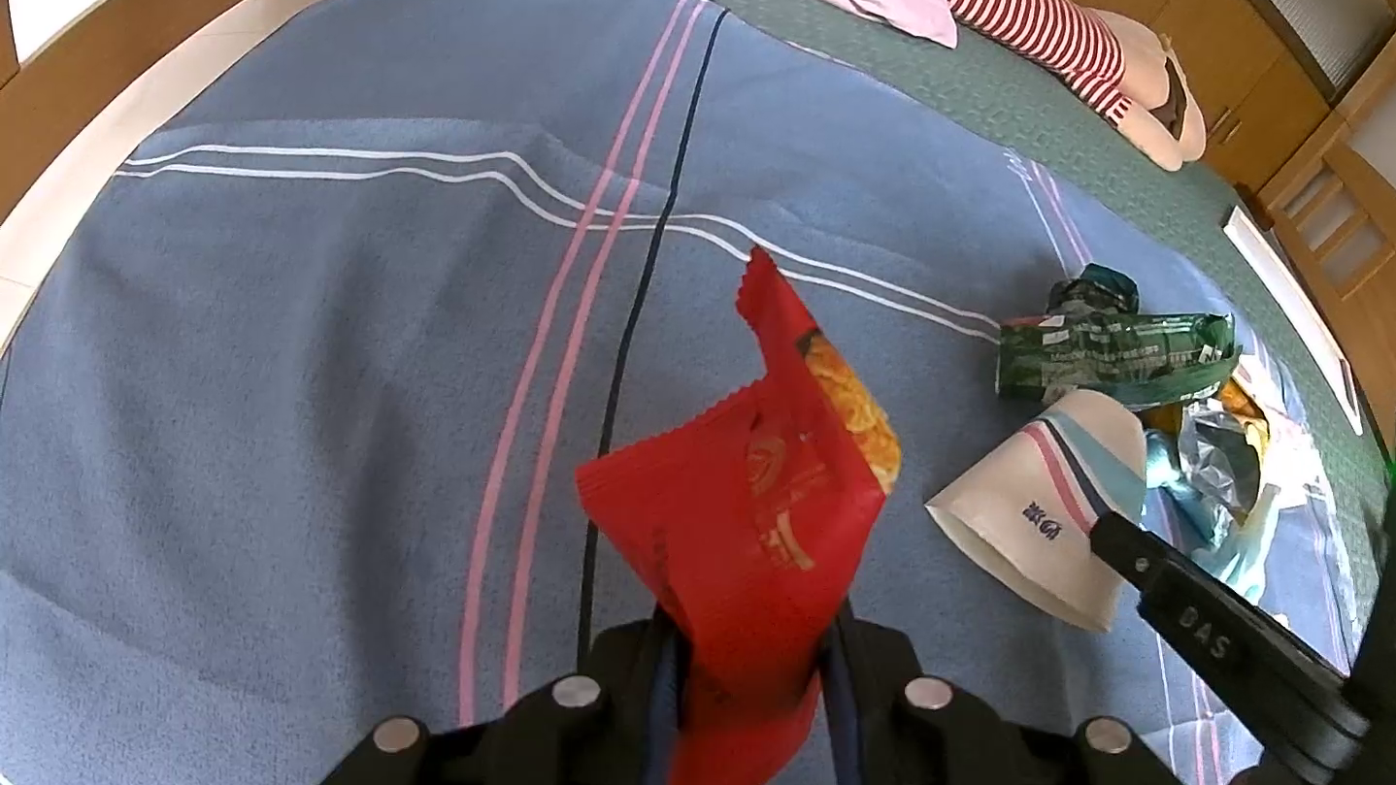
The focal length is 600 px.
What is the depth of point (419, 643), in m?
0.145
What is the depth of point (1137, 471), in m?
0.228
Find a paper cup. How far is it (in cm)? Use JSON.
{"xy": [1021, 511], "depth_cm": 22.3}
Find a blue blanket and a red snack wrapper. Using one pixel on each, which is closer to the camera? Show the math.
Blue blanket: at (304, 380), depth: about 16.1 cm
Red snack wrapper: at (747, 511), depth: about 9.3 cm
Depths: 9.3 < 16.1
Closer to the camera: red snack wrapper
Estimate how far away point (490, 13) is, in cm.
31.1
